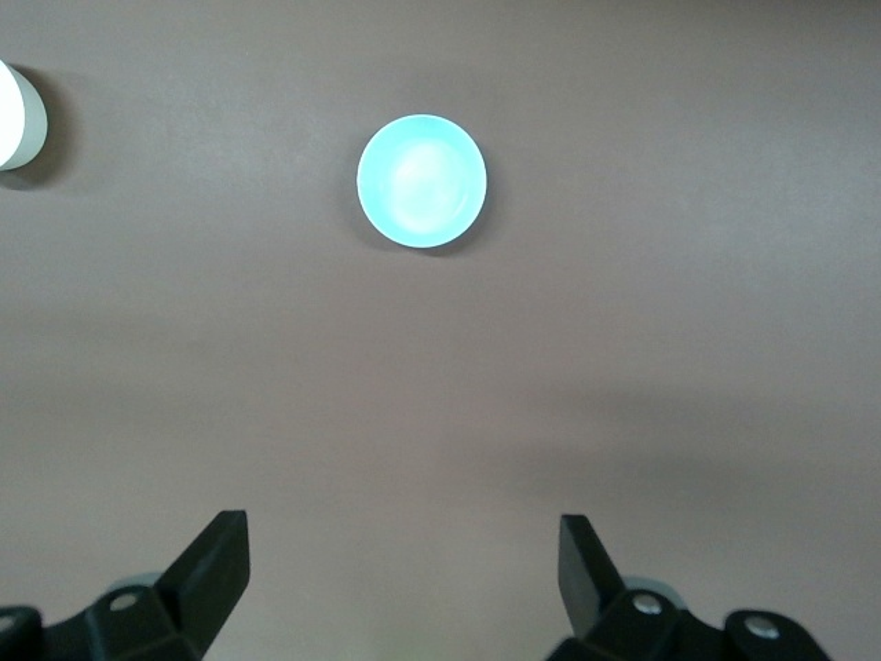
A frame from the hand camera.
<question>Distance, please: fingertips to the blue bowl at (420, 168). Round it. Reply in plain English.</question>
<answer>Measured from the fingertips, the blue bowl is 42 cm away.</answer>
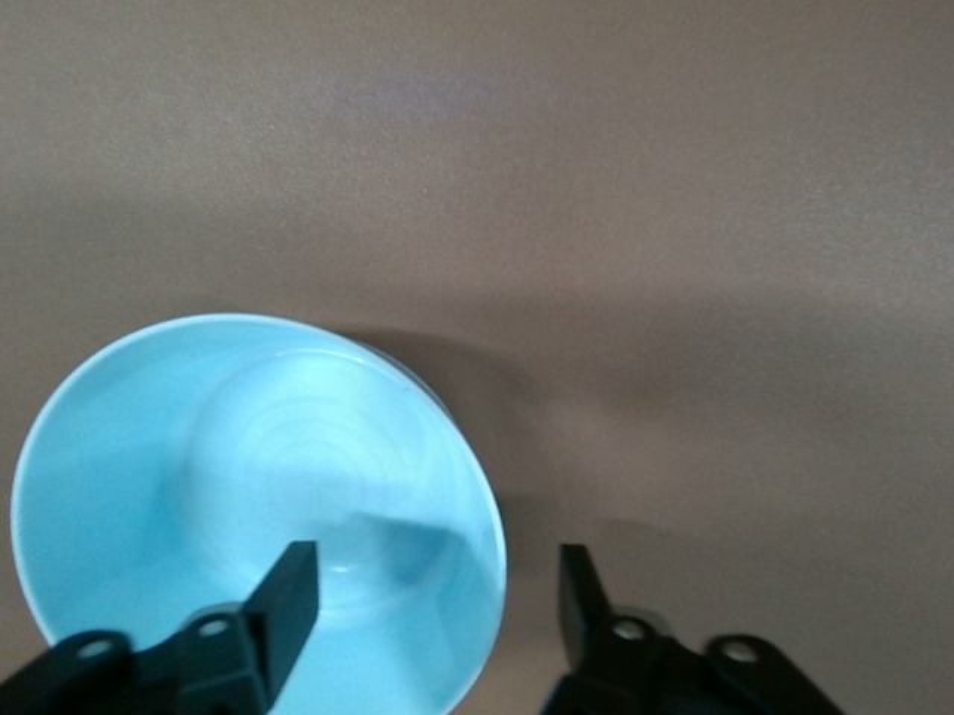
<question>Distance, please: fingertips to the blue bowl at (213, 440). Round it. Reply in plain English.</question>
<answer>Measured from the fingertips, the blue bowl is 8 cm away.</answer>
